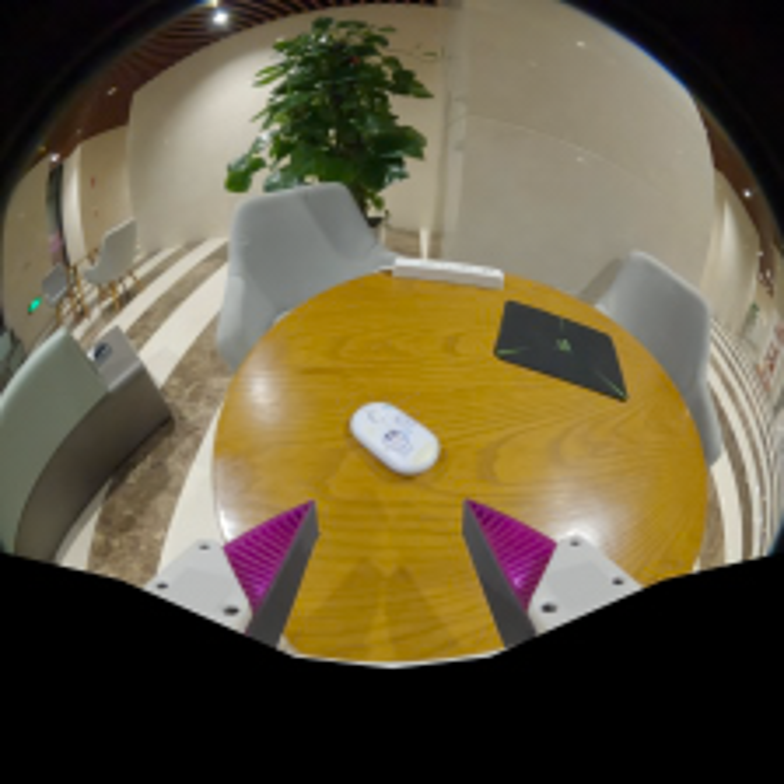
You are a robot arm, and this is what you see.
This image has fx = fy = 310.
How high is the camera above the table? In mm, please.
The camera is at 284 mm.
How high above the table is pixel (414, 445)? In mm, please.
It's 28 mm up.
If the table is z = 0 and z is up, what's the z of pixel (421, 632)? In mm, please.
It's 0 mm up.
